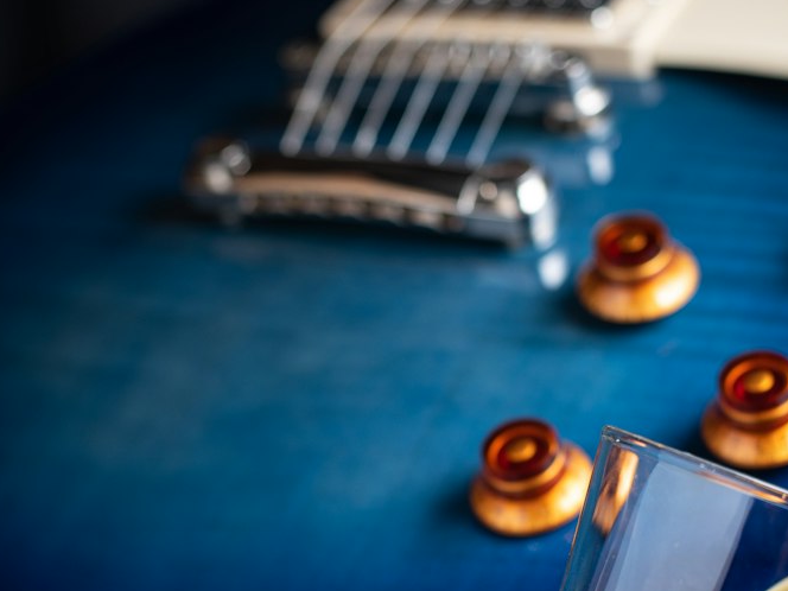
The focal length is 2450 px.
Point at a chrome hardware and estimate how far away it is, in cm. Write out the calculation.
Position in the image: (374, 191)
Endpoints: (186, 177), (555, 209)
Size in pixels = √((555 − 186)² + (209 − 177)²) = 370 px
True size ≈ 9.7 cm
Distance = focal length × true size ÷ size in pixels = 2450 × 9.7 ÷ 370 = 64.2 cm
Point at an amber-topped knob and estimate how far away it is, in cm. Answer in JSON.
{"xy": [763, 413], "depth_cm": 53.8}
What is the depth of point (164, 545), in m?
0.581
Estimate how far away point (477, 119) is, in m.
0.677
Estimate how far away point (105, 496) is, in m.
0.598
